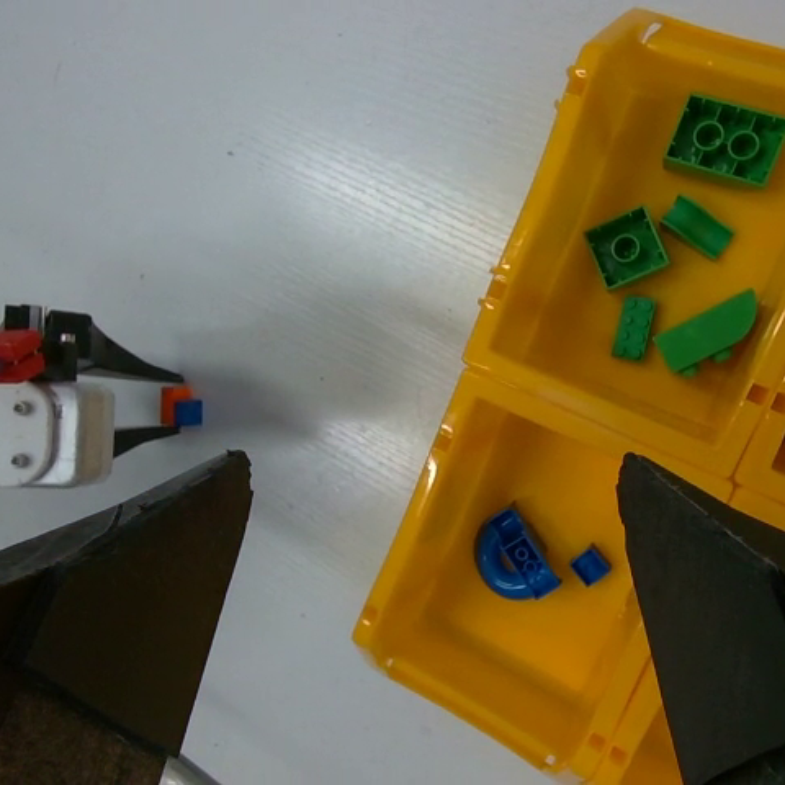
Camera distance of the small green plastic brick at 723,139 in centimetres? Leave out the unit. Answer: 29.5
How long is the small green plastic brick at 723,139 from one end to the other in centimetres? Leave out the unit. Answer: 4.7
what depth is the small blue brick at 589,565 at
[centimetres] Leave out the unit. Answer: 33.2
